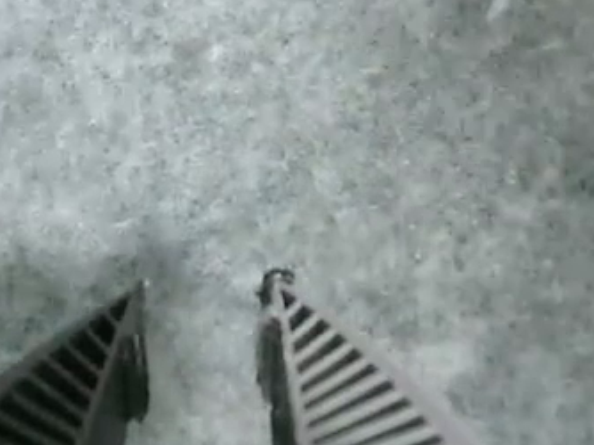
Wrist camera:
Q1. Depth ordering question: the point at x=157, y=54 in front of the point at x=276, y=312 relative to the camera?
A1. Nope.

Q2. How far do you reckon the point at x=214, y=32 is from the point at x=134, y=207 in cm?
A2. 4.2

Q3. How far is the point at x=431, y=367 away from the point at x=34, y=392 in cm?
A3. 7.6

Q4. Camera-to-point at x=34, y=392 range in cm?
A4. 10.5

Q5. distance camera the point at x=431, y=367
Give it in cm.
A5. 15.2

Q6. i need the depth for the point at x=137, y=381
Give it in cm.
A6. 12.1

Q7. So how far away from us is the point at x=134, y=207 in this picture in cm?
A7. 15.5

